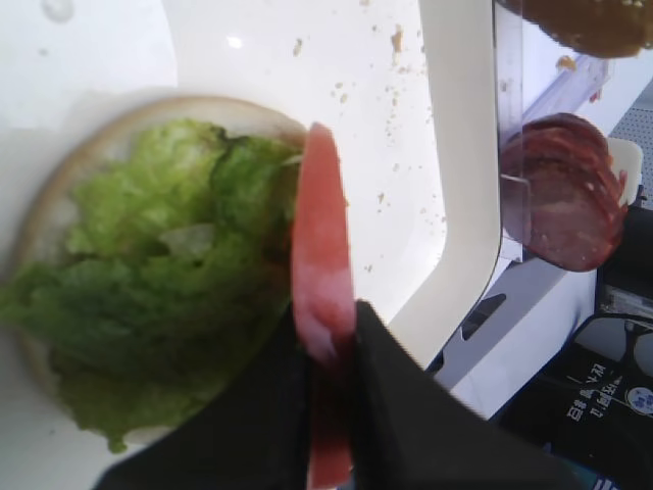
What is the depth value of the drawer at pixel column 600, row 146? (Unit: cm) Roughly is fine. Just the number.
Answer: Not in the image.
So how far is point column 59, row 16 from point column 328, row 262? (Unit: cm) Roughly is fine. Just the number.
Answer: 7
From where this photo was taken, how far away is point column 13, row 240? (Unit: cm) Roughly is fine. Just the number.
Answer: 11
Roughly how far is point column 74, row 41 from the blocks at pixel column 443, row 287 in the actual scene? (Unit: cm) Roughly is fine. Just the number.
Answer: Not visible.
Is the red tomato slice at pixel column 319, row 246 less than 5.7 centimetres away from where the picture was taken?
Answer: No.
